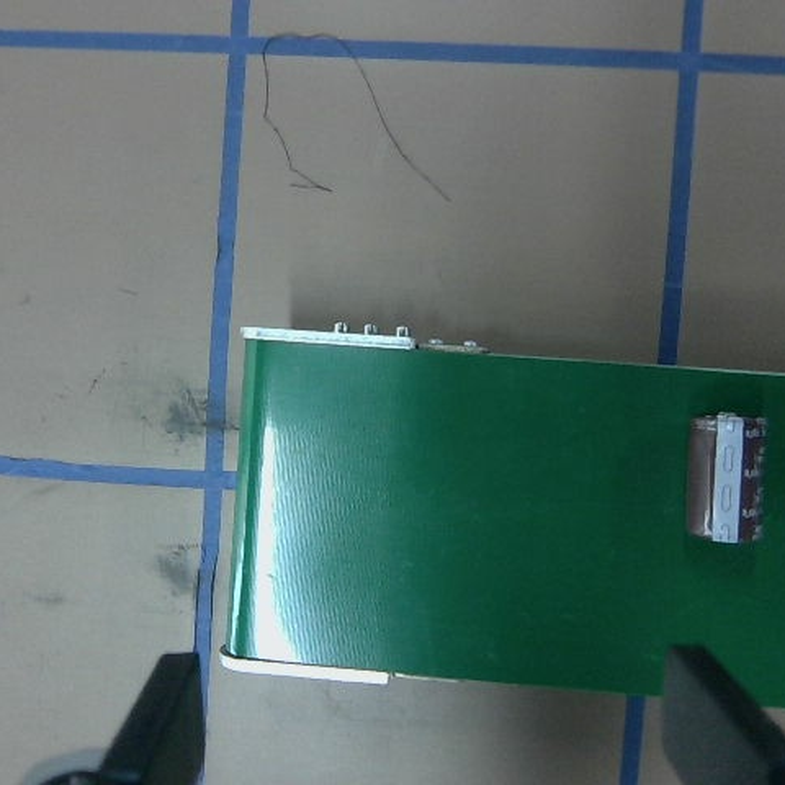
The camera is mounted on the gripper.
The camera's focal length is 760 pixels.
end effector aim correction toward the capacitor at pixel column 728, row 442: 14 centimetres to the right; 2 centimetres up
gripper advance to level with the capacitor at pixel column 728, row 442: 17 centimetres
